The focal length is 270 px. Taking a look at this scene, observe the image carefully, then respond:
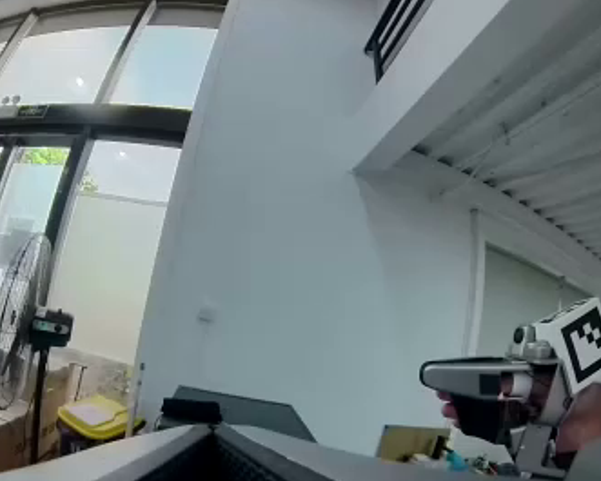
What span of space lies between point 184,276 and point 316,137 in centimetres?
130.2

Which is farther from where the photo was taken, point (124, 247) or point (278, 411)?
point (124, 247)

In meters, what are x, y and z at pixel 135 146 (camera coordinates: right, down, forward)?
(-1.259, -0.819, 1.939)

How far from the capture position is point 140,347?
51.56 inches

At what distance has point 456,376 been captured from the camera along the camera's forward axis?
246 mm

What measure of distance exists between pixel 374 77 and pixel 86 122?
236.3 cm

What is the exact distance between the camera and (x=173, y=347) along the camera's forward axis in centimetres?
137.1

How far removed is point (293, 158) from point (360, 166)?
45.2 centimetres

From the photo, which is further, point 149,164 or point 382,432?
point 149,164

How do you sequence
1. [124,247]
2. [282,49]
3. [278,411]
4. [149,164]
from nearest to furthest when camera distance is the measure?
[278,411] → [124,247] → [149,164] → [282,49]

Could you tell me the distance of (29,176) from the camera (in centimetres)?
161.3

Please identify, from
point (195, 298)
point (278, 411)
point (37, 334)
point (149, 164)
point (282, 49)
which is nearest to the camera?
point (37, 334)

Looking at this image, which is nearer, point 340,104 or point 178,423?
point 178,423

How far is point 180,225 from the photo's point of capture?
156.0 cm

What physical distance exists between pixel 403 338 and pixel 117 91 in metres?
2.998

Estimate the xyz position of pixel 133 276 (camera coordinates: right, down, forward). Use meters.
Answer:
(-1.146, 0.225, 1.664)

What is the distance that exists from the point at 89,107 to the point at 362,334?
2.706m

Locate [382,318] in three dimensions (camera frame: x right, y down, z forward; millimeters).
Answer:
(541, 483, 1778)

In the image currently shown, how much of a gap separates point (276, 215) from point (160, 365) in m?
1.159

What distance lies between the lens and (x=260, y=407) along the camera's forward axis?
1.083 metres

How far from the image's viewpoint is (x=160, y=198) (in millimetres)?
1871

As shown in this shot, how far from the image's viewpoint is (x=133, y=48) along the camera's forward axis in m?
2.169

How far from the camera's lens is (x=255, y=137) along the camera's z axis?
6.047 ft
